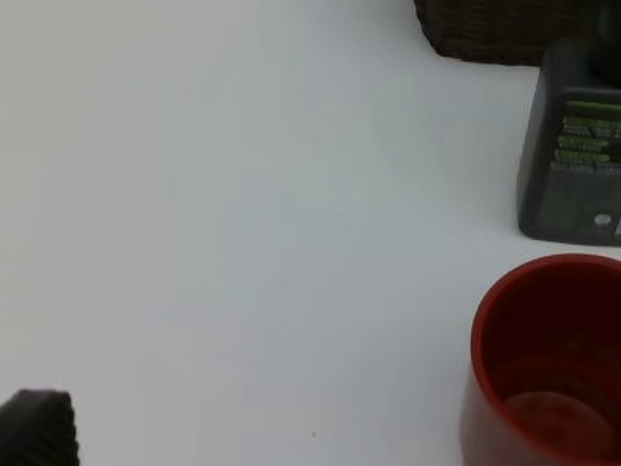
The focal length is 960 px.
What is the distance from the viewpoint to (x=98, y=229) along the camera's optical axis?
0.456m

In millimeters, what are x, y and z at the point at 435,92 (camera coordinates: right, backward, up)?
(67, -511, 76)

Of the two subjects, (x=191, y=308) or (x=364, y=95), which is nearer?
(x=191, y=308)

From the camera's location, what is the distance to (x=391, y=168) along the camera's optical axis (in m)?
0.478

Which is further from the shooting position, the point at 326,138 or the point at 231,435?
the point at 326,138

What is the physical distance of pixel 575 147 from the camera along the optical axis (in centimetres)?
39.0

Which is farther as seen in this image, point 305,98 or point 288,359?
point 305,98

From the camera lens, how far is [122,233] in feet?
1.492

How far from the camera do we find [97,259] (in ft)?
1.462

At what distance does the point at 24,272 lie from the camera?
1.452 ft

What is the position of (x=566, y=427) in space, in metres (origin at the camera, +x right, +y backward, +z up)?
(0.102, -0.389, -0.077)

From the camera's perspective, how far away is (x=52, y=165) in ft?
1.580

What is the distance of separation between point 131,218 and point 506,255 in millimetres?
177

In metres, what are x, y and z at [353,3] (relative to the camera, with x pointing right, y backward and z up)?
(0.025, -0.555, 0.134)

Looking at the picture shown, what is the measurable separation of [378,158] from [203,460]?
6.87 inches

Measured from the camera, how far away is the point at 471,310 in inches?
16.86

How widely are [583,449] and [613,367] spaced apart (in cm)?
3.6

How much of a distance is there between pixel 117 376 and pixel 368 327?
10.8 centimetres

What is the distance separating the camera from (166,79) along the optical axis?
0.517 meters

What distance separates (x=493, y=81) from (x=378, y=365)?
186 millimetres

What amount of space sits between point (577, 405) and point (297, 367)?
11.6cm
